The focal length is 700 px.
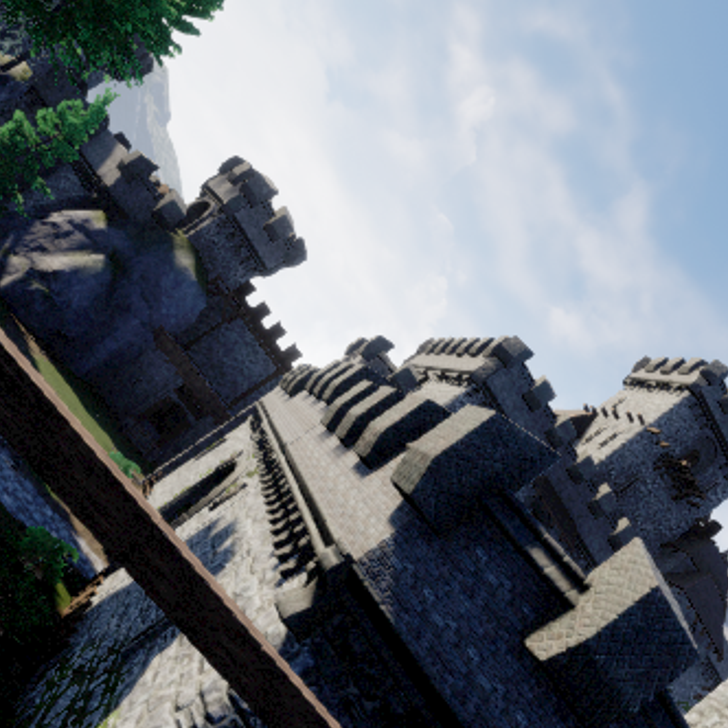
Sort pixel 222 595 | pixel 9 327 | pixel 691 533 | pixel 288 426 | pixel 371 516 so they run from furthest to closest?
pixel 691 533, pixel 9 327, pixel 288 426, pixel 371 516, pixel 222 595

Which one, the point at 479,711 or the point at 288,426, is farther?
the point at 288,426

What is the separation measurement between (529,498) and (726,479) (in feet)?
68.3

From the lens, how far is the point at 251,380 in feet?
186

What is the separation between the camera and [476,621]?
9261mm

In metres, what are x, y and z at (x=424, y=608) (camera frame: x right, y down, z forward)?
(0.86, 3.53, 9.59)

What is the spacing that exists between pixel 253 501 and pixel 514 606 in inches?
499

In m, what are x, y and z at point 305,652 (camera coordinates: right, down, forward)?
(-0.88, 4.39, 10.19)

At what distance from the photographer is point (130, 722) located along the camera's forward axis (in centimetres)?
1106

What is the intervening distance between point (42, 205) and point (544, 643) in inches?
1998

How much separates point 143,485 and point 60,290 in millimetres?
12742

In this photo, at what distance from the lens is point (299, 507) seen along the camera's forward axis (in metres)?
15.1

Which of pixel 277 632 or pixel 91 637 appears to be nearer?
pixel 277 632

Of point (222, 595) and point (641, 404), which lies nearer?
point (222, 595)

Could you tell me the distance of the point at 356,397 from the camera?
789 inches

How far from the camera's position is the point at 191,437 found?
162ft

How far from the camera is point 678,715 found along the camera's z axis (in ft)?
29.2

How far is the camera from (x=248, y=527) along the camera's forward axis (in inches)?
714

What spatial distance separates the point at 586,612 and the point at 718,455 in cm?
5244

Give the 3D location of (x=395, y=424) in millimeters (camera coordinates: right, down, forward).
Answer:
(678, 1292, 14100)

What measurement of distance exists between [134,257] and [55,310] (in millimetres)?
6449

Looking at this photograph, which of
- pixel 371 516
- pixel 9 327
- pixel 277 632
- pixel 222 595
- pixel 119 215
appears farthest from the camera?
pixel 119 215

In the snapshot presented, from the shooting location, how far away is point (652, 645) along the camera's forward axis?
8.21 meters
